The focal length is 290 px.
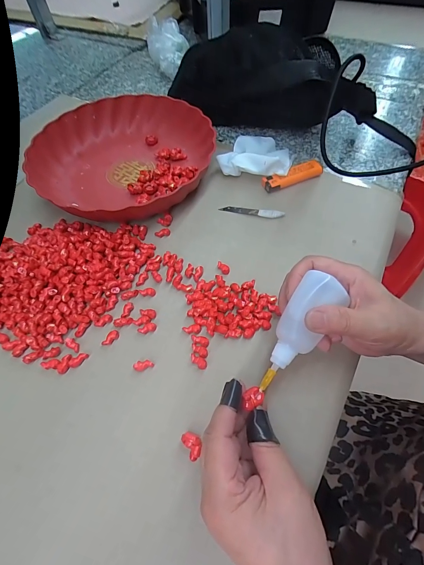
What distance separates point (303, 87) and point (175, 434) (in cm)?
41.8

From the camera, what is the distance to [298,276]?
239mm

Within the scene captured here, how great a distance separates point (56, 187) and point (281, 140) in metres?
0.34

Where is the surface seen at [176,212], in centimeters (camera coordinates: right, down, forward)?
(-4.6, -9.2, 38.3)

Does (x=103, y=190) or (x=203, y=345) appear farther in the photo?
(x=103, y=190)

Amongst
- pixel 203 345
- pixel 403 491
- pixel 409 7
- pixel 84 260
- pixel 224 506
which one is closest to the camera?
pixel 224 506

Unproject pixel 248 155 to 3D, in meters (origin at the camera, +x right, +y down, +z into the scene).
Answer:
(0.049, -0.169, 0.390)

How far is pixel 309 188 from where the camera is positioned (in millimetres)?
388

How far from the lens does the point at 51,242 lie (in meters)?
0.34

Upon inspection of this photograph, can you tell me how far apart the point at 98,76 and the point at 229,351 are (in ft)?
2.12

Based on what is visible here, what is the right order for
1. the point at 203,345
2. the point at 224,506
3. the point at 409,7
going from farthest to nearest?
the point at 409,7 > the point at 203,345 > the point at 224,506

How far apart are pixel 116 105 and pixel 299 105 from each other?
0.28 meters

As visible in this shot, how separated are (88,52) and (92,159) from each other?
0.42 meters

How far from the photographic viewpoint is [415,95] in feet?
1.72

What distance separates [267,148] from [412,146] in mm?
209

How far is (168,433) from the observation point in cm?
24.9

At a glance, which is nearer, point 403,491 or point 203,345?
point 403,491

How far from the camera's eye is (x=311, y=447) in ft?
0.80

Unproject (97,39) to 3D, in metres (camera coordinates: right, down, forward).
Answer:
(-0.278, -0.588, 0.711)

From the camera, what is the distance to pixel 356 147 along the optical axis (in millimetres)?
441

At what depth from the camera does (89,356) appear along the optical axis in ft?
0.94

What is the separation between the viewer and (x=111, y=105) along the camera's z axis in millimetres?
465

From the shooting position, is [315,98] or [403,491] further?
[315,98]
